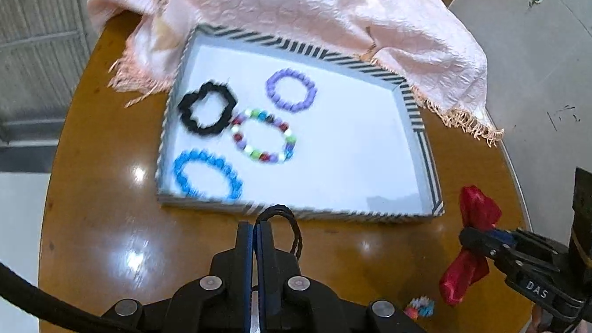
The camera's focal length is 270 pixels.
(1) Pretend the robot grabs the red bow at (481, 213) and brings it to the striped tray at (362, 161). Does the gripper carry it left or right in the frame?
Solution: Left
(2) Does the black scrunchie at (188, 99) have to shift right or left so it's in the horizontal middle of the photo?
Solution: Right
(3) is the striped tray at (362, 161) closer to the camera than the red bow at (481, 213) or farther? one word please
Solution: Farther
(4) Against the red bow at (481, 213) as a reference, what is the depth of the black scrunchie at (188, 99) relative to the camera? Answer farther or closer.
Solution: Farther
